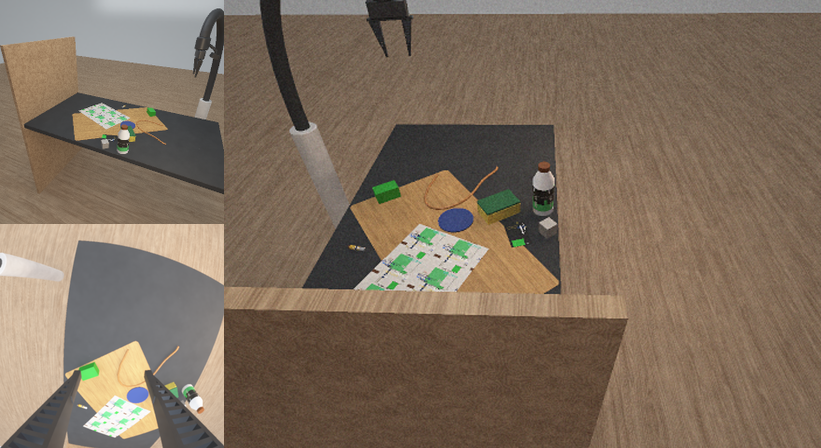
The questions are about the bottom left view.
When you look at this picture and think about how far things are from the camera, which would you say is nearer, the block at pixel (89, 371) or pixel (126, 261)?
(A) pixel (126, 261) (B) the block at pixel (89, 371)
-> A
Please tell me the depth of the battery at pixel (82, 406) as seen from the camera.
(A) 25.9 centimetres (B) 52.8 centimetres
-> B
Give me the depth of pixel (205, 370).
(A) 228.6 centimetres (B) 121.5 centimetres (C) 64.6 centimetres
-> B
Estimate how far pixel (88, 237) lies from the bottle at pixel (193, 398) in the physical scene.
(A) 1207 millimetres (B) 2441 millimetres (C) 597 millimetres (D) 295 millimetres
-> A
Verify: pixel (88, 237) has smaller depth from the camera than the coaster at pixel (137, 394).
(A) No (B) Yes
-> A
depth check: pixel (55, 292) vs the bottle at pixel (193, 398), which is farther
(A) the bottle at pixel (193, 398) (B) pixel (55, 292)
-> B
